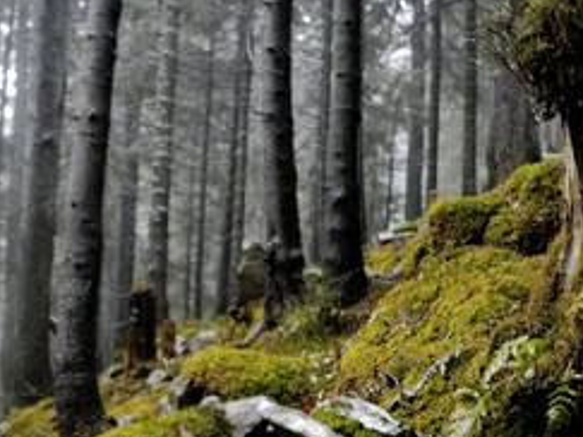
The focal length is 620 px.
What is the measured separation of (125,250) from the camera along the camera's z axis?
51.0 feet

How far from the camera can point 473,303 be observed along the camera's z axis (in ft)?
13.2

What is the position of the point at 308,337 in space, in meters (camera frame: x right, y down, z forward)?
(0.16, 1.15, 5.92)

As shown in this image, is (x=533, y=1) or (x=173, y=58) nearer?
(x=533, y=1)

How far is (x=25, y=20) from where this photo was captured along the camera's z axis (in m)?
21.3

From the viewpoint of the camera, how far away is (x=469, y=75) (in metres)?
16.9

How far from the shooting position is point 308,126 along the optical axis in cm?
2608

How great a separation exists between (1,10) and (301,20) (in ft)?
35.0

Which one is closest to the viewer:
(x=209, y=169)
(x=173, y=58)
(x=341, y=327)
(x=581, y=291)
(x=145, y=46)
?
(x=581, y=291)

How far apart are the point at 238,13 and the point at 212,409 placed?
15.9 metres

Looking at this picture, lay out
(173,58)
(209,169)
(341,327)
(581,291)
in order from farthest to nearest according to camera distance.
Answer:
1. (209,169)
2. (173,58)
3. (341,327)
4. (581,291)

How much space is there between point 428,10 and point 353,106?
28.7 ft

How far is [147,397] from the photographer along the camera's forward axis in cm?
665

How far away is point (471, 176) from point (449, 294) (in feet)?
42.9

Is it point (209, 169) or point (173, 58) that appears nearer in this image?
point (173, 58)

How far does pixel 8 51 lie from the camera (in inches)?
904

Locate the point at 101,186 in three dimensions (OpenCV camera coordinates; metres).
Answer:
(-1.67, -0.27, 5.53)

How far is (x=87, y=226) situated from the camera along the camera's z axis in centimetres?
541

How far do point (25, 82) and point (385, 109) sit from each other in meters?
12.5

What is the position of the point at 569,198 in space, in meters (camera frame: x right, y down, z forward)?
(1.34, -0.09, 3.01)

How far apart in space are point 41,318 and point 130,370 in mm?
2042

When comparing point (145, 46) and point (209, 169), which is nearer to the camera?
point (145, 46)

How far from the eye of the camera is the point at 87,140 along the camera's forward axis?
5471 mm
